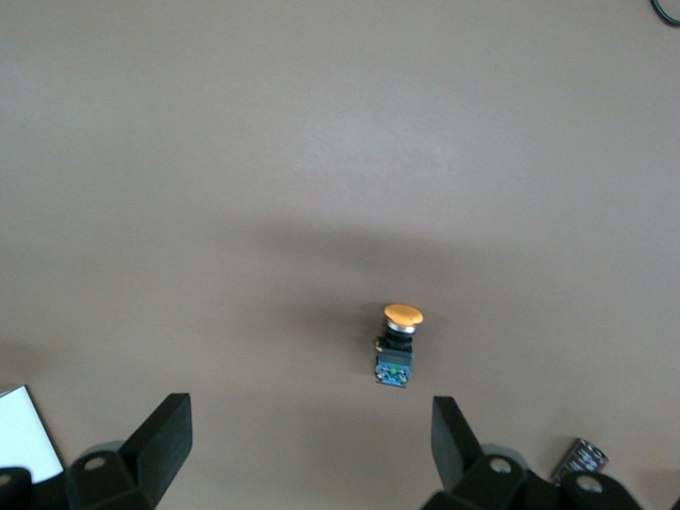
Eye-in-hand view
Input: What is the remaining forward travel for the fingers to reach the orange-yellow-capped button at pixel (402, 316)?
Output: about 24.8 cm
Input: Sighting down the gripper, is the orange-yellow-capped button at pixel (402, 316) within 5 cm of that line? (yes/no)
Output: no
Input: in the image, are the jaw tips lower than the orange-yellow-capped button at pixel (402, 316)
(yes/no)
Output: yes
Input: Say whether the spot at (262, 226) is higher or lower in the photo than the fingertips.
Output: higher
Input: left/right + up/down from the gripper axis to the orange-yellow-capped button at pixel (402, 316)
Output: right 7.3 cm, down 2.9 cm
